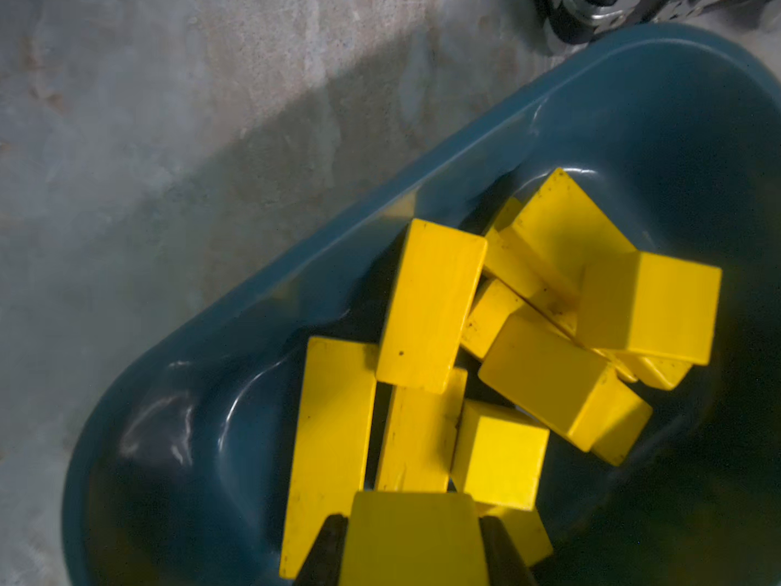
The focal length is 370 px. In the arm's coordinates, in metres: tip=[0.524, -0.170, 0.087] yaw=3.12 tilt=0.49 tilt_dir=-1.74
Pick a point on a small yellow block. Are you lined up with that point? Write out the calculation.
Small yellow block: at (422, 414)
Going straight down, the gripper lands at: (397, 451)
Error right in the image ≈ 0.011 m
Error up in the image ≈ 0.014 m
Image right, in the arm's axes = (cos(yaw), sin(yaw)) = (cos(3.12), sin(3.12)) = (-1.000, 0.022)
Image up, in the arm's axes = (-sin(yaw), cos(yaw)) = (-0.022, -1.000)
Move = error right × image right + error up × image up = 0.011 × (-1.000, 0.022) + 0.014 × (-0.022, -1.000) = (-0.011, -0.014) m
New position = tip + move = (0.524, -0.170) + (-0.011, -0.014) = (0.513, -0.184) m
Length of the move = √((-0.011)² + (-0.014)²) = 0.018 m
Lined up (within 0.02 m)? 0.018 < 0.02, so yes
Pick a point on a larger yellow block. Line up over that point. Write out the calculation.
Larger yellow block: at (649, 311)
Going straight down, the gripper lands at: (397, 451)
Error right in the image ≈ 0.081 m
Error up in the image ≈ 0.052 m
Image right, in the arm's axes = (cos(yaw), sin(yaw)) = (cos(3.12), sin(3.12)) = (-1.000, 0.022)
Image up, in the arm's axes = (-sin(yaw), cos(yaw)) = (-0.022, -1.000)
Move = error right × image right + error up × image up = 0.081 × (-1.000, 0.022) + 0.052 × (-0.022, -1.000) = (-0.082, -0.050) m
New position = tip + move = (0.524, -0.170) + (-0.082, -0.050) = (0.442, -0.220) m
Length of the move = √((-0.082)² + (-0.050)²) = 0.096 m
Lined up already (within 0.02 m)? 0.096 ≥ 0.02, so no
